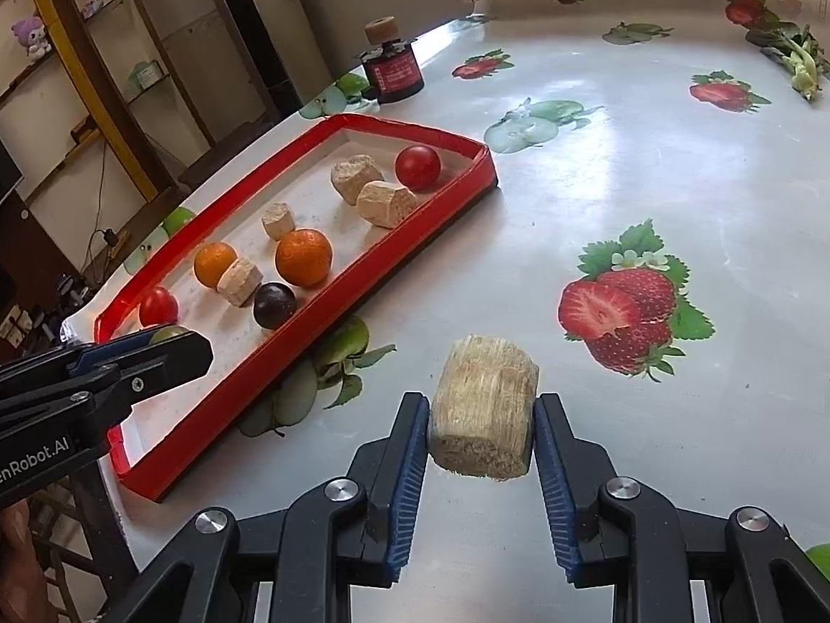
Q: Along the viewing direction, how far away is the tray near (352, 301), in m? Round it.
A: 0.23 m
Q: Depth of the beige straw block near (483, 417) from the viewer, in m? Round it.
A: 0.11 m
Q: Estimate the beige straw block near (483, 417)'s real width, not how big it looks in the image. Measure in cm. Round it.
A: 3 cm
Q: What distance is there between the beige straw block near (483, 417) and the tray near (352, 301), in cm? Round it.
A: 14 cm
